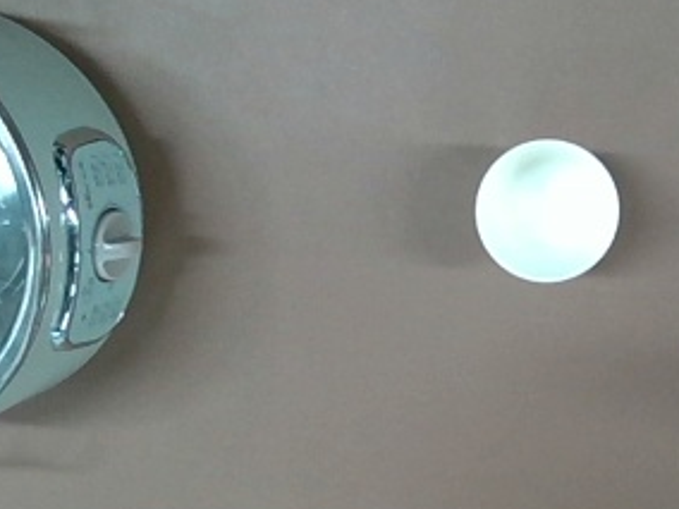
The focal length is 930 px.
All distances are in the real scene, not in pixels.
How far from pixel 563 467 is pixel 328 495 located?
158 mm

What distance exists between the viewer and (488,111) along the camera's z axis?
56.8 cm

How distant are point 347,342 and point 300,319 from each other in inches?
1.36

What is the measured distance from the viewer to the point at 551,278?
1.677 feet

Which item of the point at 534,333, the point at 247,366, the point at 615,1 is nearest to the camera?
the point at 615,1

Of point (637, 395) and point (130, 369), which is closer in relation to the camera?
point (637, 395)

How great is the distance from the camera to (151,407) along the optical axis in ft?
2.099

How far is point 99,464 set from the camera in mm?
653

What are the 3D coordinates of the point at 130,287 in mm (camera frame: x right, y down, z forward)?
(-119, 20, 566)

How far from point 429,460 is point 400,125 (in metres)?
0.219

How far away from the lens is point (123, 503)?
65.4 cm

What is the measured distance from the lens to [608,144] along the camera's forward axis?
55.6cm

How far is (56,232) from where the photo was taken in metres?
0.498

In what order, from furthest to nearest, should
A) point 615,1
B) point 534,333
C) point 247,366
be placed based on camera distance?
1. point 247,366
2. point 534,333
3. point 615,1

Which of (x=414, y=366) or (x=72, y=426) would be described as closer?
(x=414, y=366)

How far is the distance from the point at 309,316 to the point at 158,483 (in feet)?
0.520

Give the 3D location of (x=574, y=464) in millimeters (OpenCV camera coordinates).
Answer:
(154, 138, 589)

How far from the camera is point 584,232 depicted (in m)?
0.515

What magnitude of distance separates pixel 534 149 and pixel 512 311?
0.116m

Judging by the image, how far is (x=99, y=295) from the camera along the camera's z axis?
21.15 inches

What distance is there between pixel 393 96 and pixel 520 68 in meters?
0.080

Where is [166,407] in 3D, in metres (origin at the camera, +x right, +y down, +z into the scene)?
(-0.113, 0.102, 0.638)

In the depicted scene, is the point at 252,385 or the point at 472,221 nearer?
the point at 472,221
